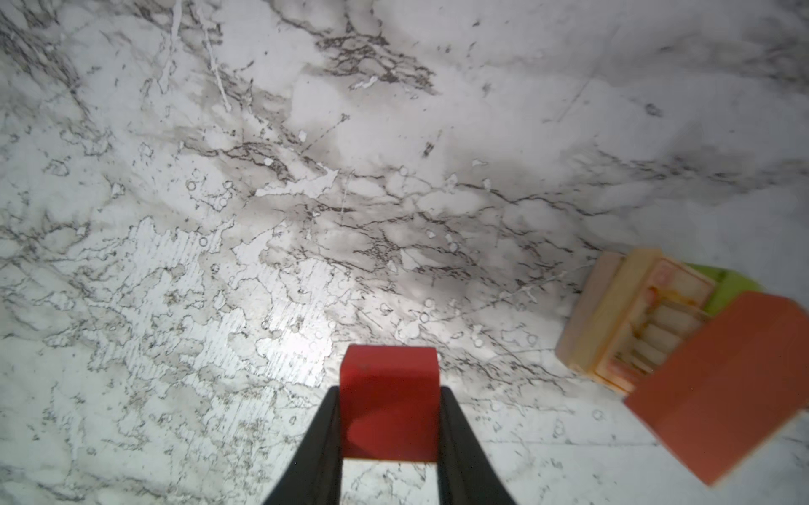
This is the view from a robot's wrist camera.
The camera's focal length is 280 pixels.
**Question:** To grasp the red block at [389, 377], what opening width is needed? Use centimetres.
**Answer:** 3.0 centimetres

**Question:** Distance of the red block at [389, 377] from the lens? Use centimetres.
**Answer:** 8.6 centimetres

